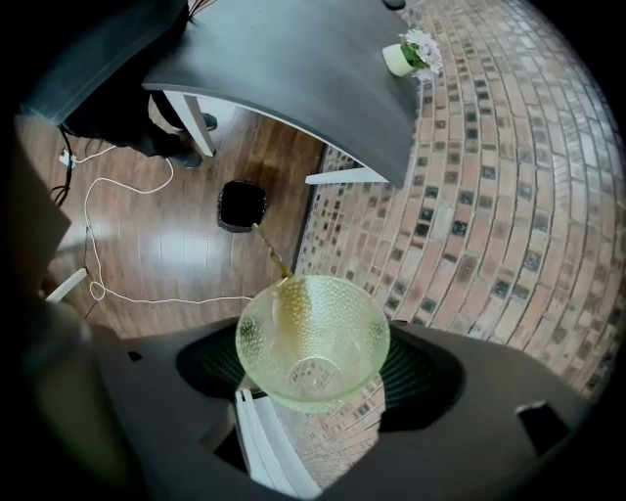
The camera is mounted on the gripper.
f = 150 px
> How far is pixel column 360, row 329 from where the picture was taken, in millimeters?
~79mm
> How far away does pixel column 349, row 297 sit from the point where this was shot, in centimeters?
~8.6cm
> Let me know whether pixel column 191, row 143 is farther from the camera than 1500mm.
no
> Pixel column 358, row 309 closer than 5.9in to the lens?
yes
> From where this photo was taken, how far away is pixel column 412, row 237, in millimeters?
~474mm
